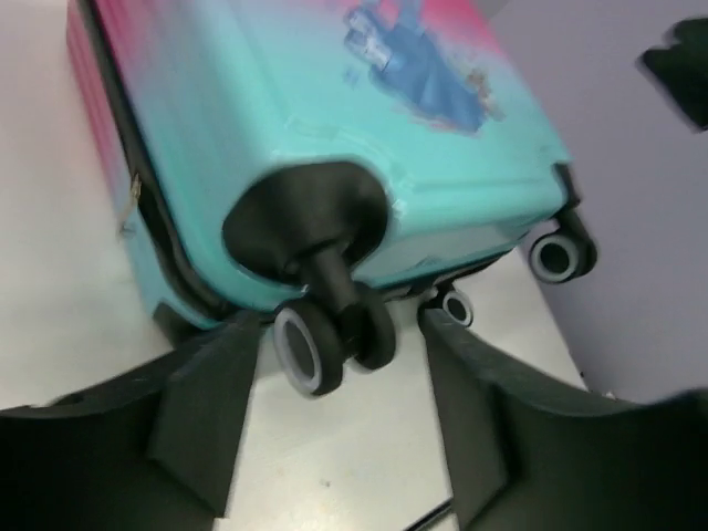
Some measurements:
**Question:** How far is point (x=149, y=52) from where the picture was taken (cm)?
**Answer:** Close to 26.7 centimetres.

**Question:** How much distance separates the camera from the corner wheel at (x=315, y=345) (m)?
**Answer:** That's 0.206 metres.

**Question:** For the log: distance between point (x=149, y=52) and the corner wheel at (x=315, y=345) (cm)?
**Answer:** I get 21.1 centimetres.

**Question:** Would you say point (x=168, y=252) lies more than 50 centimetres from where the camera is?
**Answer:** Nope.

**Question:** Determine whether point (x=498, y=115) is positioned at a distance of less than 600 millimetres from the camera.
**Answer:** Yep.

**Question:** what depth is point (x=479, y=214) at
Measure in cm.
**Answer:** It's roughly 30.5 centimetres from the lens.

